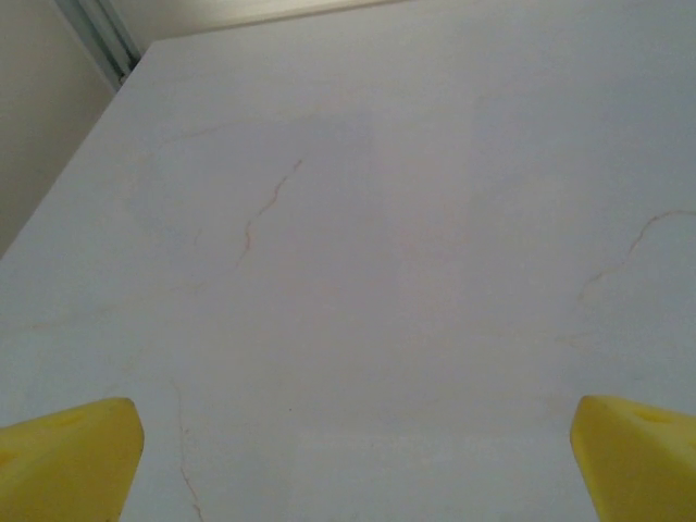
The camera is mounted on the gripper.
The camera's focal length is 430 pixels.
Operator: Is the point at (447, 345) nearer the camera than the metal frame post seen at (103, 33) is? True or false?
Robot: true
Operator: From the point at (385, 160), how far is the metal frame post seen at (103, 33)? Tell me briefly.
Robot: roughly 37.7 centimetres
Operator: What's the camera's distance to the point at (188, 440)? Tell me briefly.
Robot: It's 19.1 centimetres away.
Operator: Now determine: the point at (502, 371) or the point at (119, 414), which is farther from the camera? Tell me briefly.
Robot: The point at (502, 371), by depth.
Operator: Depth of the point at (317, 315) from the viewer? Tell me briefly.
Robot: The camera is 21.8 centimetres from the point at (317, 315).
